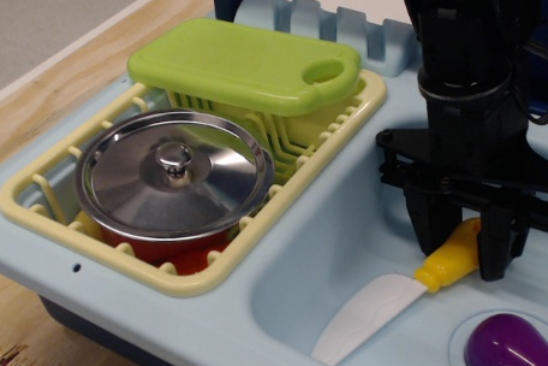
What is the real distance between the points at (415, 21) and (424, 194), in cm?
8.9
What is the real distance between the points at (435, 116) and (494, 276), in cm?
9.5
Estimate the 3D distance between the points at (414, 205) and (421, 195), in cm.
1.0
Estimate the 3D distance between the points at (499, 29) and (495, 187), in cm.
9.1
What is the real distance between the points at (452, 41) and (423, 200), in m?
0.092
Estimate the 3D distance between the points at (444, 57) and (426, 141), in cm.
6.4
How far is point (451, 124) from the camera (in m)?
0.325
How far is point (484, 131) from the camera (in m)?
0.319
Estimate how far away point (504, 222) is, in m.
0.341
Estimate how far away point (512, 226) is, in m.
0.341
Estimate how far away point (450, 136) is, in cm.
33.0
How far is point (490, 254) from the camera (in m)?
0.363
